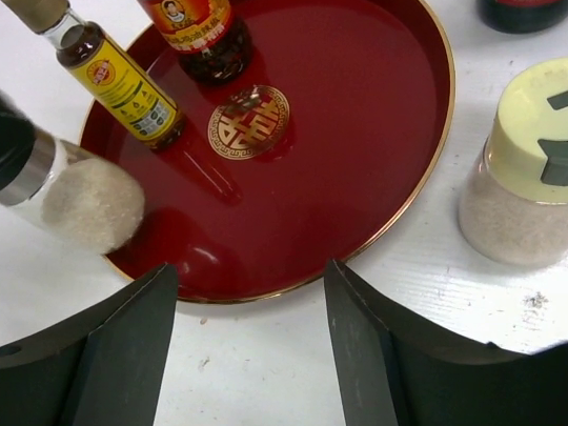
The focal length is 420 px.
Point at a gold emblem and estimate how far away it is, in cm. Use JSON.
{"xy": [246, 126], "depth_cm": 32.9}
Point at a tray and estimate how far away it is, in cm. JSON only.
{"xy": [351, 68], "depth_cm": 31.5}
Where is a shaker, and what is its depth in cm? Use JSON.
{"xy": [529, 197], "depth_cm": 16.6}
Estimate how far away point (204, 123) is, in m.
0.346
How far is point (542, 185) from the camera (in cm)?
15.6
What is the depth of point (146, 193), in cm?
33.9
